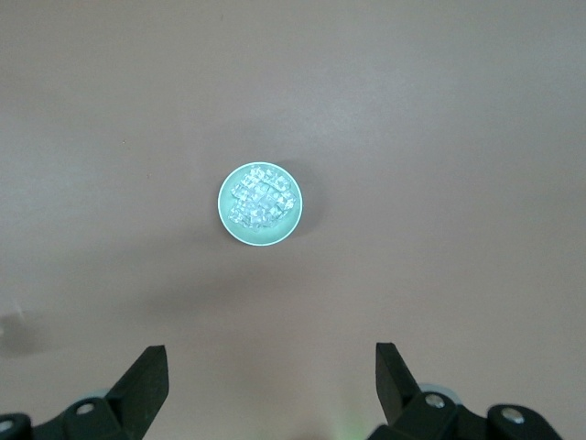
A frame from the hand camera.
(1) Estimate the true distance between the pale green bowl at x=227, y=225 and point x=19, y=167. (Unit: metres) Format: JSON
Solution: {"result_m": 0.371}
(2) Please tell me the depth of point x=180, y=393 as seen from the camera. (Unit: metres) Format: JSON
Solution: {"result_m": 0.671}
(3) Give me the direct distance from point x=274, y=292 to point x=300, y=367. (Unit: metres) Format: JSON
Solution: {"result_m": 0.156}
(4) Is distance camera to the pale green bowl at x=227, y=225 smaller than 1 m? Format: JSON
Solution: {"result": true}
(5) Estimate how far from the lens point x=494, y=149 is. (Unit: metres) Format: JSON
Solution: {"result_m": 0.603}
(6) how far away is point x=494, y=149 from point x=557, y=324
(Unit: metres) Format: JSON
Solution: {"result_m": 0.354}
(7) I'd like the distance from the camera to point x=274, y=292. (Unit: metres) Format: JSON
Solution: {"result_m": 0.640}
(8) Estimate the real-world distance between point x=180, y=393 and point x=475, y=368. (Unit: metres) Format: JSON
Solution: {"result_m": 0.566}
